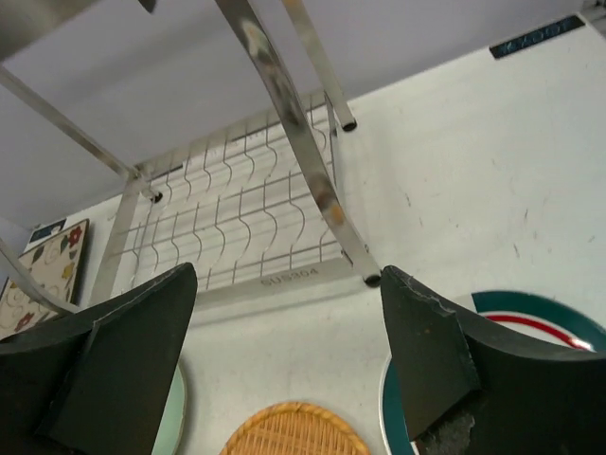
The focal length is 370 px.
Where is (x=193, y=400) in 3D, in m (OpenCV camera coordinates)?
(-0.130, 0.199, 0.437)

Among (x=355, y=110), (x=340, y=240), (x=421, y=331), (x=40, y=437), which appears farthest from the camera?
(x=355, y=110)

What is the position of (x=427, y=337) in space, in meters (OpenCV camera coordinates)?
(0.031, 0.027, 0.094)

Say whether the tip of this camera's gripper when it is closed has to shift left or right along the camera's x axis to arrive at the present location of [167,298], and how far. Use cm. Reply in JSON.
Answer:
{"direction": "left", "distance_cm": 3.7}

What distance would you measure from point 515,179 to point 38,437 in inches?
17.95

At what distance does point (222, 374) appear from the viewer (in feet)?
1.441

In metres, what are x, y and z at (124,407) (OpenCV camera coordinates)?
(-0.044, 0.043, 0.090)

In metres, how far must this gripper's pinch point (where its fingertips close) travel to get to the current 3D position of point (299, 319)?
0.296

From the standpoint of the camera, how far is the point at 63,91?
23.97 inches

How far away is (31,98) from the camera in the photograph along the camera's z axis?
1.645ft

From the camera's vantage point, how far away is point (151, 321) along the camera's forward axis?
0.105 meters

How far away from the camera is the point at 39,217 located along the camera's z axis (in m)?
0.849

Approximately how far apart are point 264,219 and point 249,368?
21.1cm

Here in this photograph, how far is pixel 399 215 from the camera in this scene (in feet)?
1.475

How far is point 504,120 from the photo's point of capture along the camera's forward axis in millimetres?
456

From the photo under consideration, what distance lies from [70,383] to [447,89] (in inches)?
22.37

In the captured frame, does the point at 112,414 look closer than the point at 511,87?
Yes

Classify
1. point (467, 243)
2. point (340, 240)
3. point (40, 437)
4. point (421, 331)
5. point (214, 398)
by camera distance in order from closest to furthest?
point (40, 437), point (421, 331), point (340, 240), point (467, 243), point (214, 398)

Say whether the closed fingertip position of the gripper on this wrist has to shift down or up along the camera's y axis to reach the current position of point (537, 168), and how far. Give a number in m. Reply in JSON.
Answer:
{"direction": "up", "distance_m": 0.088}

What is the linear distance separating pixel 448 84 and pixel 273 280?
380mm

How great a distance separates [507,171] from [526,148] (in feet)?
0.121

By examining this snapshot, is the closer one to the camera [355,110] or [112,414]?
[112,414]

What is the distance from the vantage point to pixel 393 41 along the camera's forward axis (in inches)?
21.57

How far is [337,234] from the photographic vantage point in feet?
1.111

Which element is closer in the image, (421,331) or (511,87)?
(421,331)

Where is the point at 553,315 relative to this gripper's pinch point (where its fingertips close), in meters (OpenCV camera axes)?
(0.217, 0.053, 0.160)

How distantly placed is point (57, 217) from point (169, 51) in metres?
0.525
